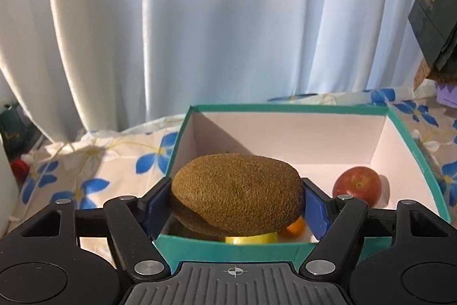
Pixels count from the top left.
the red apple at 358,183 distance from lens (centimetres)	33
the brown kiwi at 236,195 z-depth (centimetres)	12
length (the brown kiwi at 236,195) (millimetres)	58
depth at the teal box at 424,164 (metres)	0.27
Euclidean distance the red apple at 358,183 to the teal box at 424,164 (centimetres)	9
